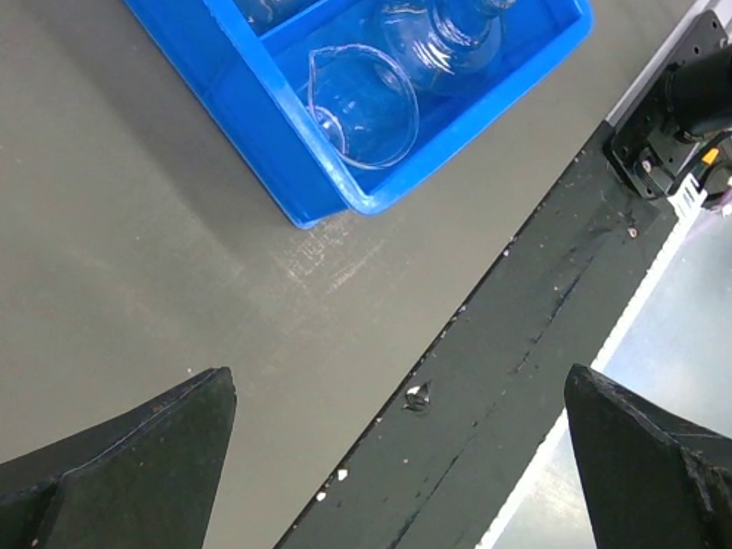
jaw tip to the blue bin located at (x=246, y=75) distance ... 17 cm
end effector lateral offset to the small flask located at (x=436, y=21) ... 2 cm right
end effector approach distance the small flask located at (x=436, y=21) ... 23 cm
